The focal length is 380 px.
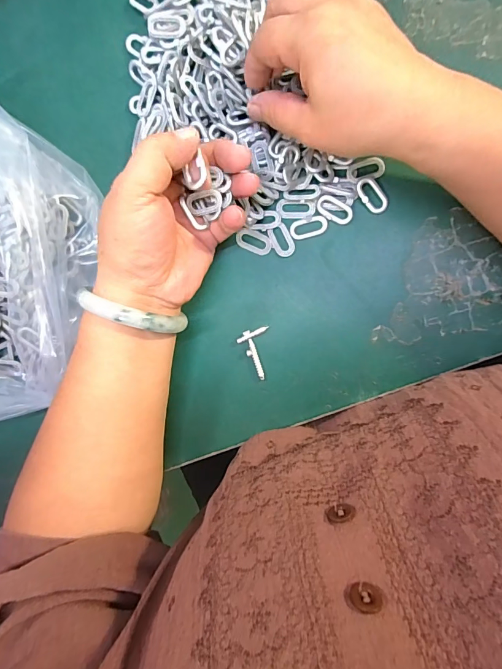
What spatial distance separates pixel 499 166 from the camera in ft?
0.62

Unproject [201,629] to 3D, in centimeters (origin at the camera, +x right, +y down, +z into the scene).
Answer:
(-2.1, 12.6, 16.2)

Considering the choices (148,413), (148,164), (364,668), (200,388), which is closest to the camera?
(364,668)

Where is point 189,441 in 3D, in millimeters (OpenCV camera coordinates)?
(-47, 82, 289)

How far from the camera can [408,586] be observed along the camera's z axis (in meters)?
0.16

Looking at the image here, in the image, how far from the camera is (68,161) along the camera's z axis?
27.2 centimetres

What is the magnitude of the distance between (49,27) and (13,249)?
178 millimetres

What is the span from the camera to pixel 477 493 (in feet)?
0.53

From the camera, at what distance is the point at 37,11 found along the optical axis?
0.29 m

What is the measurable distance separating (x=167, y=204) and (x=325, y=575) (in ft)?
0.65

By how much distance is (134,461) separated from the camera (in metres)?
0.24

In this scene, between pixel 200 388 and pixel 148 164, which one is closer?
pixel 148 164

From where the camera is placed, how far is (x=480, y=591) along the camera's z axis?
14.3cm

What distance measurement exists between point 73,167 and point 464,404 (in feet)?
0.98

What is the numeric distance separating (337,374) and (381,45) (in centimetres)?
19.3

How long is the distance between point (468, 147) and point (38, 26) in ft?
1.07

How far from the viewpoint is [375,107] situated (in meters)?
0.19

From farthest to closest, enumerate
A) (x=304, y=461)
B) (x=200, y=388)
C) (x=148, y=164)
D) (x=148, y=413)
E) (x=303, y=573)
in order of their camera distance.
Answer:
(x=200, y=388) > (x=148, y=413) > (x=304, y=461) > (x=148, y=164) > (x=303, y=573)

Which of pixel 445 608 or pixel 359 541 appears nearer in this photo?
pixel 445 608

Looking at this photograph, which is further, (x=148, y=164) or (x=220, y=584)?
(x=148, y=164)

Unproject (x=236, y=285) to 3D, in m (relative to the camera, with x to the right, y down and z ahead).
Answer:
(-0.011, -0.036, 0.281)

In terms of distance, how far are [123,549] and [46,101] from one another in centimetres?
32.8

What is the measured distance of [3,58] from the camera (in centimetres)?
29.8
